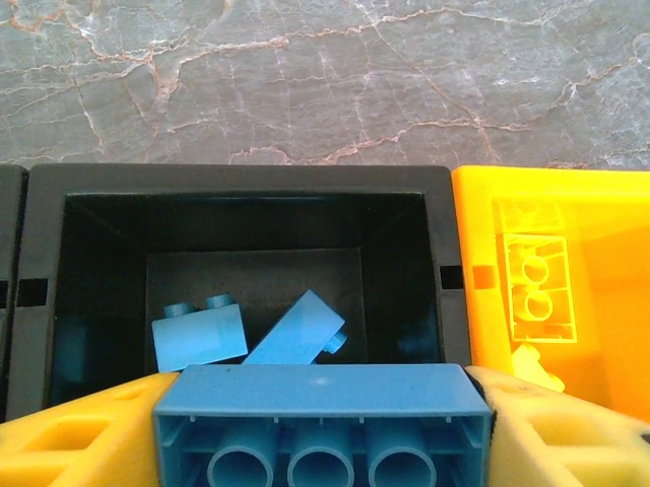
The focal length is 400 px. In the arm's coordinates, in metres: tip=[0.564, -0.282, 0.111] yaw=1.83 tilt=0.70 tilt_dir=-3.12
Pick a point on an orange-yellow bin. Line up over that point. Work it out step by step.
Orange-yellow bin: at (556, 238)
Where the gripper would land: (325, 392)
Error right in the image ≈ 0.119 m
Error up in the image ≈ 0.056 m
Image right, in the arm's axes = (cos(yaw), sin(yaw)) = (cos(1.83), sin(1.83)) = (-0.256, 0.967)
Image up, in the arm's axes = (-sin(yaw), cos(yaw)) = (-0.967, -0.256)
Move = error right × image right + error up × image up = 0.119 × (-0.256, 0.967) + 0.056 × (-0.967, -0.256) = (-0.085, 0.101) m
Goal = tip + move = (0.564, -0.282) + (-0.085, 0.101) = (0.479, -0.181) m
Distance to move = √((-0.085)² + 0.101²) = 0.132 m
Lined up before the move (within 0.02 m)? 0.132 ≥ 0.02, so no
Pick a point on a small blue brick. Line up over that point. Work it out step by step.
Small blue brick: at (308, 330)
Where the gripper would land: (325, 392)
Error right in the image ≈ 0.004 m
Error up in the image ≈ 0.015 m
Image right, in the arm's axes = (cos(yaw), sin(yaw)) = (cos(1.83), sin(1.83)) = (-0.256, 0.967)
Image up, in the arm's axes = (-sin(yaw), cos(yaw)) = (-0.967, -0.256)
Move = error right × image right + error up × image up = 0.004 × (-0.256, 0.967) + 0.015 × (-0.967, -0.256) = (-0.016, 0.000) m
Goal = tip + move = (0.564, -0.282) + (-0.016, 0.000) = (0.548, -0.282) m
Distance to move = √((-0.016)² + 0.000²) = 0.016 m
Lined up before the move (within 0.02 m)? 0.016 < 0.02, so yes
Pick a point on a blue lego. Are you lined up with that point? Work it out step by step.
Blue lego: at (254, 425)
Where the gripper would land: (325, 392)
Error right in the image ≈ -0.016 m
Error up in the image ≈ -0.003 m
Image right, in the arm's axes = (cos(yaw), sin(yaw)) = (cos(1.83), sin(1.83)) = (-0.256, 0.967)
Image up, in the arm's axes = (-sin(yaw), cos(yaw)) = (-0.967, -0.256)
Move = error right × image right + error up × image up = -0.016 × (-0.256, 0.967) + (-0.003) × (-0.967, -0.256) = (0.007, -0.015) m
Goal = tip + move = (0.564, -0.282) + (0.007, -0.015) = (0.571, -0.297) m
Distance to move = √(0.007² + (-0.015)²) = 0.017 m
Lined up (within 0.02 m)? 0.017 < 0.02, so yes
